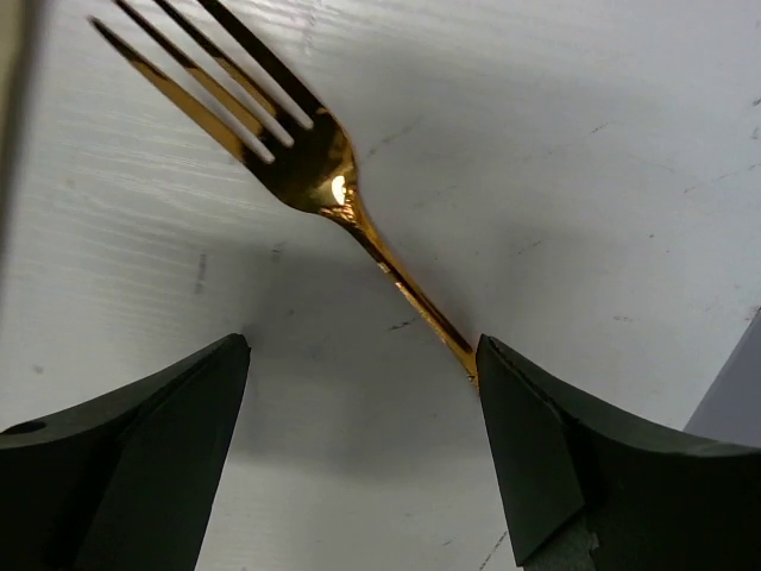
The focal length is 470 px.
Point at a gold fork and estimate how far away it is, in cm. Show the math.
Location: (313, 173)
Endpoints: (283, 201), (346, 134)
Size in pixels = sqrt((346 - 283)^2 + (201 - 134)^2) = 92 px
Physical size: about 2.5 cm
Depth = focal length * physical size / size in pixels = 470 * 2.5 / 92 = 12.8 cm
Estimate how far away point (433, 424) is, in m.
0.173
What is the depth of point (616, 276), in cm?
15.1
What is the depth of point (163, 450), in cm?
9.1
